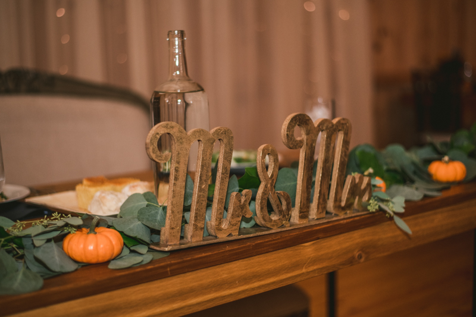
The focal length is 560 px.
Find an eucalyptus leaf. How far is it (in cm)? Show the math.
Pixel: (55, 258)
Endpoints: (35, 248), (75, 269)
Span in the image = sqrt((75 - 35)**2 + (269 - 248)**2) = 45 px
Real span ~ 5.6 cm
Distance = focal length * real span / span in the image = 560 * 5.6 / 45 = 69.7 cm
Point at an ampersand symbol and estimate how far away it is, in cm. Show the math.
Pixel: (269, 191)
Endpoints: (265, 144), (274, 227)
Span in the image = sqrt((274 - 265)**2 + (227 - 144)**2) = 83 px
Real span ~ 11.9 cm
Distance = focal length * real span / span in the image = 560 * 11.9 / 83 = 80.3 cm
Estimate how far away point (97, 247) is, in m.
0.711
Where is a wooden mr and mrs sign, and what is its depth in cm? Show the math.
Pixel: (238, 201)
Endpoints: (169, 187), (369, 178)
Span in the image = sqrt((369 - 169)**2 + (187 - 178)**2) = 200 px
Real span ~ 28.7 cm
Distance = focal length * real span / span in the image = 560 * 28.7 / 200 = 80.4 cm
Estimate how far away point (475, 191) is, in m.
1.048
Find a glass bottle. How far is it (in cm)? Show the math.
Pixel: (178, 109)
Endpoints: (166, 203), (184, 31)
Span in the image = sqrt((184 - 166)**2 + (203 - 31)**2) = 173 px
Real span ~ 28.1 cm
Distance = focal length * real span / span in the image = 560 * 28.1 / 173 = 91.0 cm
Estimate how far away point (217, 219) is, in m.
0.771
